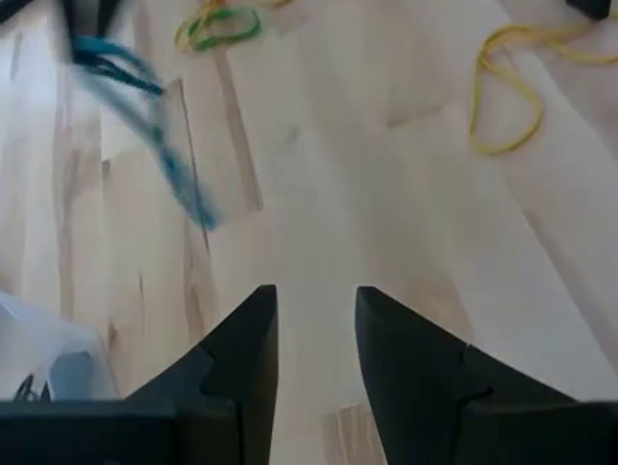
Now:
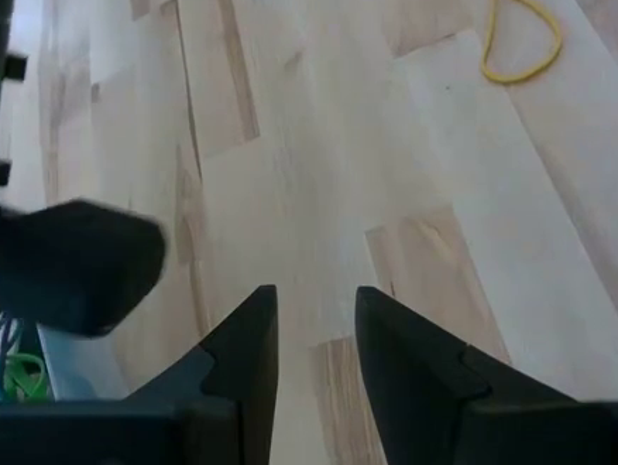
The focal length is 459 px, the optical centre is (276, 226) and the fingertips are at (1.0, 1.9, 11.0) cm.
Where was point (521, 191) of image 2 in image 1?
[515, 259]
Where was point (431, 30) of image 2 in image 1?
[418, 105]
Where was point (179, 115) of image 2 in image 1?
[186, 190]
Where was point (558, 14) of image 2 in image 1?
[535, 88]
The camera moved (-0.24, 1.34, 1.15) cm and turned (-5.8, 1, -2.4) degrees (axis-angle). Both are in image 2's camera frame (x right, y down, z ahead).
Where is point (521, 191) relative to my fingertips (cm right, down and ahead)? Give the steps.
Same point in image 1: (515, 259)
Lens distortion: small
Corrected for the turn = (515, 259) rotated by (5.8, -1, 2.4) degrees = (504, 222)
Disparity in y = 222 - 191 = 31 px
Pixels from centre = 222 - 226 = -4 px
Depth = (focal length * move down - pixels from centre * move ahead) / disparity = (459 * 1.34 - (-4) * 1.15) / 31 = (615.06 - (-4.6)) / 31 = 619.66 / 31 = 20.0 cm
Right of the camera = (x - centre x) * depth / focal length = (521 - 276) * 20.0 / 459 = 10.7 cm
Down from the camera = (y - centre y) * depth / focal length = (191 - 226) * 20.0 / 459 = -1.5 cm
From the fingertips = (right, down, depth) - fingertips = (10.7, -1.5, 20.0) - (1.0, 1.9, 11.0) = (9.7, -3.4, 9.0) cm
Between the fingers? no
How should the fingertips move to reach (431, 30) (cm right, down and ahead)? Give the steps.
Same point in image 1: (418, 105)
Lens distortion: small
Corrected for the turn = (418, 105) rotated by (5.8, -1, 2.4) degrees = (420, 61)
Disparity in y = 61 - 30 = 31 px
Pixels from centre = 61 - 226 = -165 px
Depth = (focal length * move down - pixels from centre * move ahead) / disparity = (459 * 1.34 - (-165) * 1.15) / 31 = (615.06 - (-189.75)) / 31 = 804.81 / 31 = 26.0 cm
Right of the camera = (x - centre x) * depth / focal length = (431 - 276) * 26.0 / 459 = 8.8 cm
Down from the camera = (y - centre y) * depth / focal length = (30 - 226) * 26.0 / 459 = -11.1 cm
From the fingertips = (right, down, depth) - fingertips = (8.8, -11.1, 26.0) - (1.0, 1.9, 11.0) = (7.8, -13.0, 15.0) cm
Between the fingers? no
